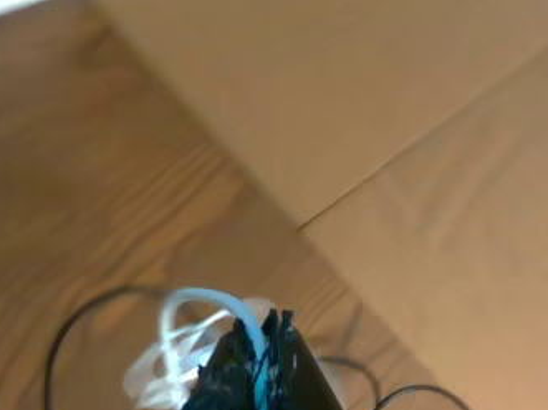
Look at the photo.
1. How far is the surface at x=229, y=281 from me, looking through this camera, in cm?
Maybe 60.1 centimetres.
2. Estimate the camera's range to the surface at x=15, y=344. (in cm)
46.5 centimetres from the camera.
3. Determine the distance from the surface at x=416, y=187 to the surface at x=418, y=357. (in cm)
About 24.6 centimetres, straight-line.
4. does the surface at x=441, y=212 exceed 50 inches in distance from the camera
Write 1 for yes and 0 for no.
0
